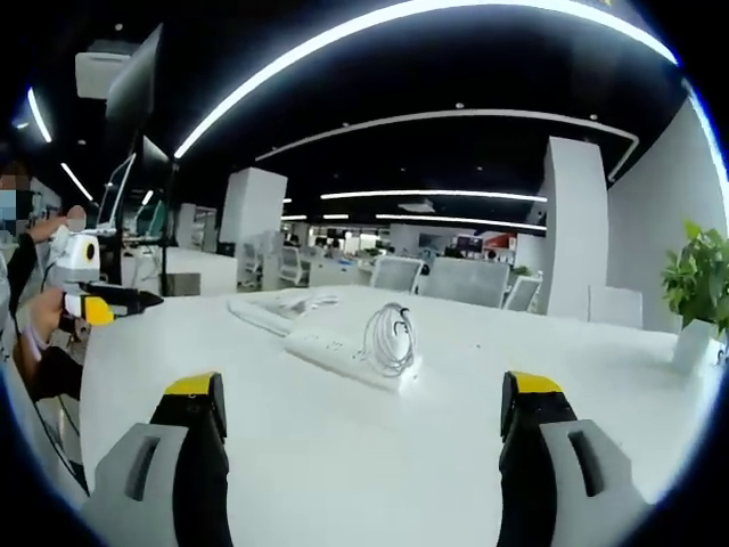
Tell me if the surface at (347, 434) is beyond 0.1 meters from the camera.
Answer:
Yes.
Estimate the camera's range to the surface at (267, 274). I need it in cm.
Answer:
402.4 centimeters.
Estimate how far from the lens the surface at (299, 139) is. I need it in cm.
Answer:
334.3 centimeters.
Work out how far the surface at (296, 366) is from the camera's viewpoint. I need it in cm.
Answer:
32.4 centimeters.
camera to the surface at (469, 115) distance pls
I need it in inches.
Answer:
83.4 inches.
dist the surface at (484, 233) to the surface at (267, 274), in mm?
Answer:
4343 millimeters.
